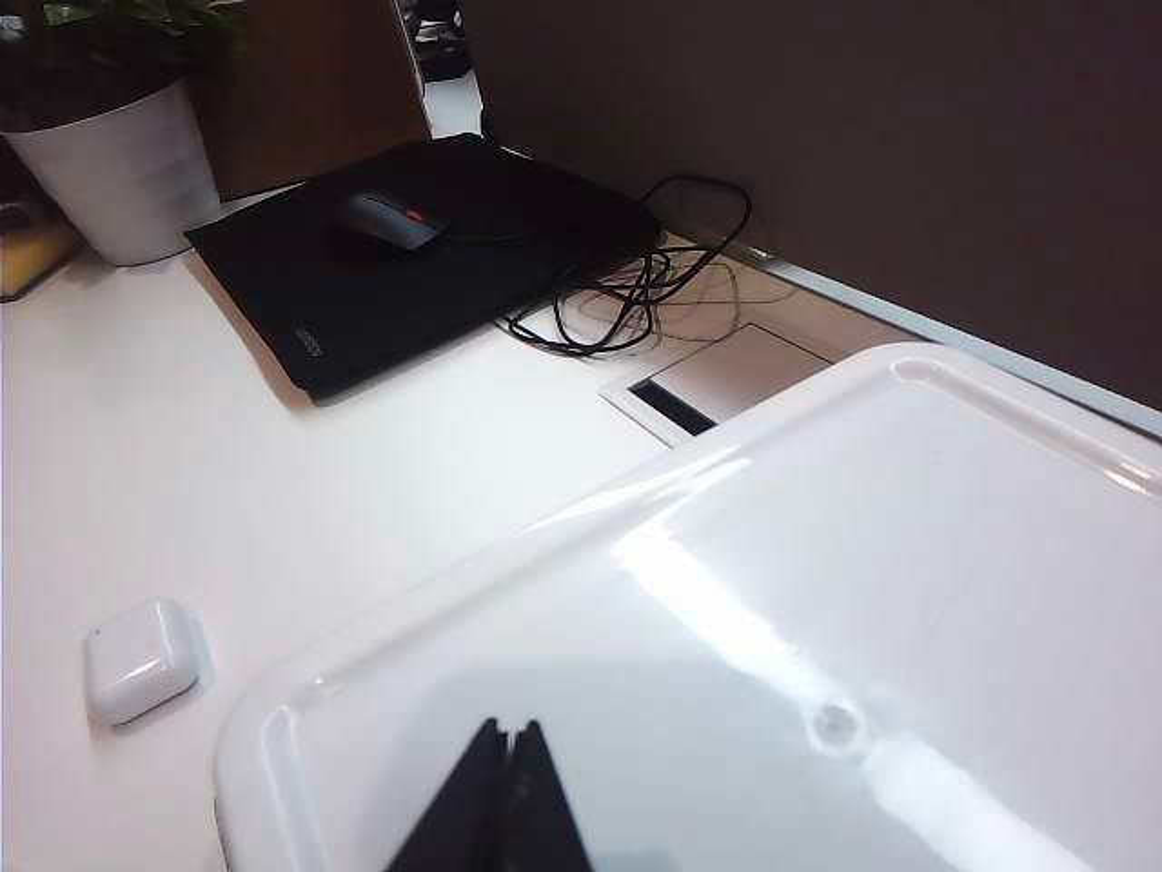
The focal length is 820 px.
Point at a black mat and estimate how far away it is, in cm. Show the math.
Position in the image: (438, 246)
Opposite edges: (250, 321), (569, 176)
Size in pixels = √((569 − 250)² + (321 − 176)²) = 350 px
True size ≈ 27.7 cm
Distance from the camera = focal length × true size / size in pixels = 820 × 27.7 / 350 = 64.9 cm
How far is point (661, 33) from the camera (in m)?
0.506
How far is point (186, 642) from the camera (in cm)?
36.2
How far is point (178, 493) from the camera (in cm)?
47.4
